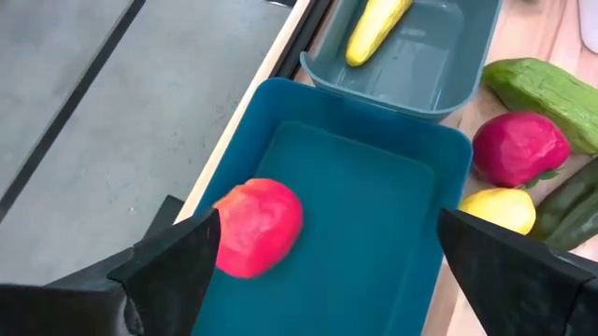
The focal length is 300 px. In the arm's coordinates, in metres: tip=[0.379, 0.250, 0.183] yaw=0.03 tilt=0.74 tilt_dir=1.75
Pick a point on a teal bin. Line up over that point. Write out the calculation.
Teal bin: pixel (392, 200)
Spot straight below the gripper: (341, 265)
Gap right in the image ~ 0.052 m
Gap up in the image ~ 0.057 m
Image right, in the arm's axes = (cos(yaw), sin(yaw)) = (cos(0.03), sin(0.03)) = (1.000, 0.030)
Image up, in the arm's axes = (-sin(yaw), cos(yaw)) = (-0.030, 1.000)
Move = gap right * image right + gap up * image up = 0.052 * (1.000, 0.030) + 0.057 * (-0.030, 1.000) = (0.050, 0.059) m
New position = tip + move = (0.379, 0.250) + (0.050, 0.059) = (0.429, 0.309) m
Distance to move = sqrt(0.050**2 + 0.059**2) = 0.077 m
Lined up to begin with (within 0.02 m)? 0.077 >= 0.02, so no
